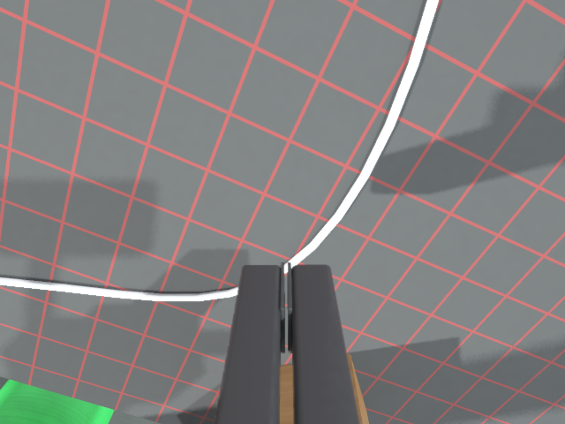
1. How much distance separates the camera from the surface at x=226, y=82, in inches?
6.1
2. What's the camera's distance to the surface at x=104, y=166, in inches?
6.9
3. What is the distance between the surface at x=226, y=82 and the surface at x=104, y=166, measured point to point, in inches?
2.8
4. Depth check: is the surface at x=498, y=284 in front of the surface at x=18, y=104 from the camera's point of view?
No
